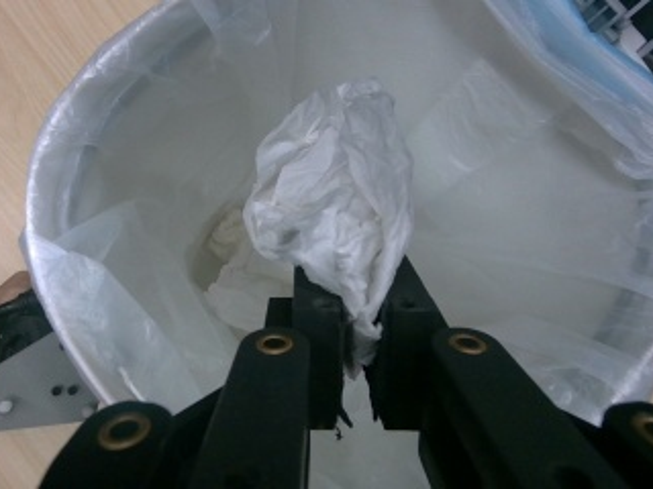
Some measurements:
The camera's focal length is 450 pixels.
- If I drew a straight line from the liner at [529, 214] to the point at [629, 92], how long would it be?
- Around 0.073 m.
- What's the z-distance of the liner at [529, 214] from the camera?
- Around 0.219 m.
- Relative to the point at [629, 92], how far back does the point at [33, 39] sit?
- Around 0.212 m.
